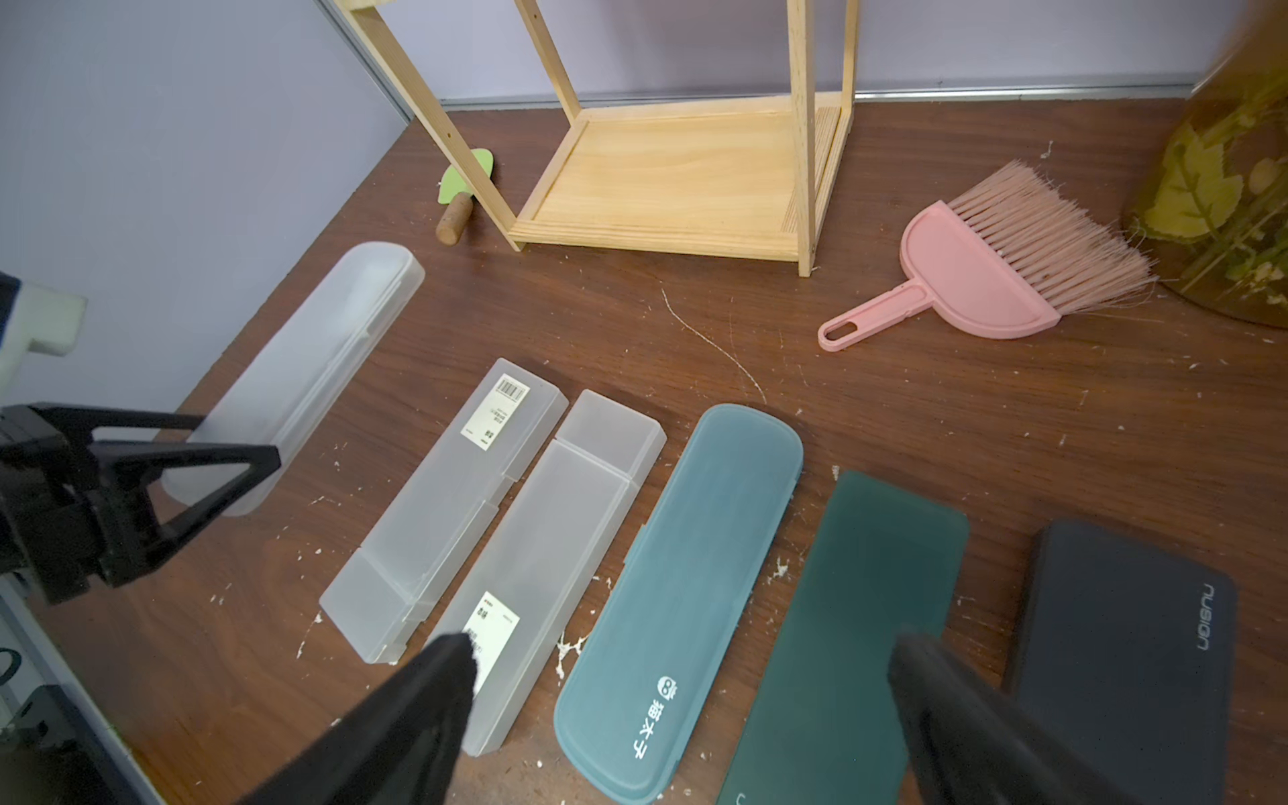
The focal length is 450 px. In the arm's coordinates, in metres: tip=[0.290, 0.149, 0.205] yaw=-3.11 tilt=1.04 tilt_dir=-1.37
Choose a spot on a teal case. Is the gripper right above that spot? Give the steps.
Teal case: at (632, 697)
Going straight down, the gripper lands at: (758, 688)
Offset right in the picture ≈ -0.071 m
Offset up in the picture ≈ -0.005 m
Picture right, in the arm's axes = (cos(yaw), sin(yaw)) = (cos(-3.11), sin(-3.11)) = (-1.000, -0.032)
Picture up, in the arm's axes = (-sin(yaw), cos(yaw)) = (0.032, -1.000)
Move = offset right * picture right + offset up * picture up = -0.071 * (-1.000, -0.032) + (-0.005) * (0.032, -1.000) = (0.071, 0.007) m
Target = tip + move = (0.290, 0.149) + (0.071, 0.007) = (0.361, 0.156) m
Length of the move = sqrt(0.071^2 + 0.007^2) = 0.071 m
Lined up (within 0.02 m)? 0.071 >= 0.02, so no
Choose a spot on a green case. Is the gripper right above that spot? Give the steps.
Green case: at (820, 747)
Going straight down, the gripper lands at: (758, 688)
Offset right in the picture ≈ 0.027 m
Offset up in the picture ≈ -0.024 m
Picture right, in the arm's axes = (cos(yaw), sin(yaw)) = (cos(-3.11), sin(-3.11)) = (-1.000, -0.032)
Picture up, in the arm's axes = (-sin(yaw), cos(yaw)) = (0.032, -1.000)
Move = offset right * picture right + offset up * picture up = 0.027 * (-1.000, -0.032) + (-0.024) * (0.032, -1.000) = (-0.028, 0.023) m
Target = tip + move = (0.290, 0.149) + (-0.028, 0.023) = (0.262, 0.172) m
Length of the move = sqrt((-0.028)^2 + 0.023^2) = 0.036 m
Lined up (within 0.02 m)? 0.036 >= 0.02, so no
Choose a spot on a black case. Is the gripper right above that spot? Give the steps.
Black case: at (1120, 666)
Going straight down, the gripper lands at: (758, 688)
Offset right in the picture ≈ 0.160 m
Offset up in the picture ≈ 0.007 m
Picture right, in the arm's axes = (cos(yaw), sin(yaw)) = (cos(-3.11), sin(-3.11)) = (-1.000, -0.032)
Picture up, in the arm's axes = (-sin(yaw), cos(yaw)) = (0.032, -1.000)
Move = offset right * picture right + offset up * picture up = 0.160 * (-1.000, -0.032) + 0.007 * (0.032, -1.000) = (-0.160, -0.012) m
Target = tip + move = (0.290, 0.149) + (-0.160, -0.012) = (0.130, 0.137) m
Length of the move = sqrt((-0.160)^2 + (-0.012)^2) = 0.160 m
Lined up (within 0.02 m)? 0.160 >= 0.02, so no
